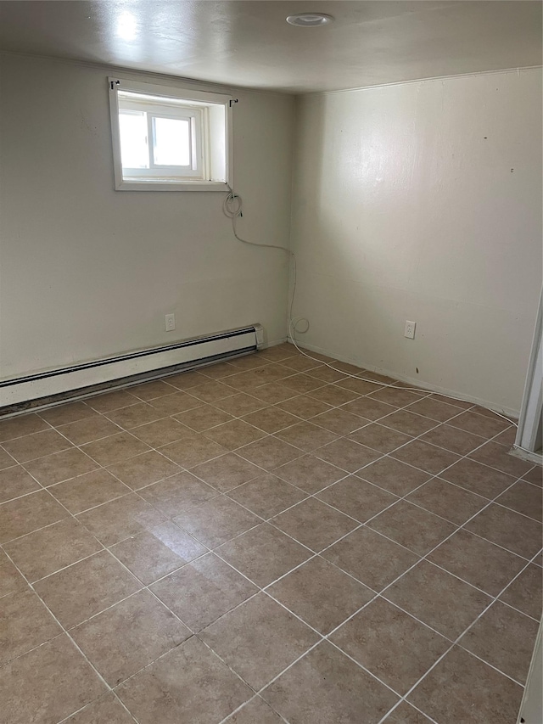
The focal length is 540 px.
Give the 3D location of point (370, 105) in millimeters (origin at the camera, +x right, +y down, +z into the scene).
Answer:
(667, -1729, 3646)

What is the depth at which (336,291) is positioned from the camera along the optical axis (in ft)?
13.7

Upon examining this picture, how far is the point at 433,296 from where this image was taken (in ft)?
11.7

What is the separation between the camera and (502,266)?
3.19 meters

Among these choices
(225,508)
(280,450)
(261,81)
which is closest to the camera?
(225,508)

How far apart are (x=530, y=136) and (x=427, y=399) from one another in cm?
165

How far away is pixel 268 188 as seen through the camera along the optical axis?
416cm

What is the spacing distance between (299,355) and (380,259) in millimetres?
1029

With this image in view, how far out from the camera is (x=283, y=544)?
212cm

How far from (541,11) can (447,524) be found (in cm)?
196

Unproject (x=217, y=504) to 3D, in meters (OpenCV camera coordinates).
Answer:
(-0.24, 0.62, 2.36)

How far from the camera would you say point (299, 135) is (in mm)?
4164

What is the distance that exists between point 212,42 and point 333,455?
204 centimetres

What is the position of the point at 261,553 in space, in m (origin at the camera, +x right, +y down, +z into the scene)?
(-0.04, 0.73, 2.06)

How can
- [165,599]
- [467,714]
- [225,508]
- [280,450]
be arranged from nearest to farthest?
[467,714] → [165,599] → [225,508] → [280,450]

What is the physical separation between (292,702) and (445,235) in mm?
2806

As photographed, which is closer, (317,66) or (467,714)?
(467,714)

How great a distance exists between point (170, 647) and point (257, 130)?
136 inches

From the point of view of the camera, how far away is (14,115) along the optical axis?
2865 mm

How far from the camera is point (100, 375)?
347 cm

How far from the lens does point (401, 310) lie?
12.4 ft

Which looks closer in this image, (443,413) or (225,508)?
(225,508)
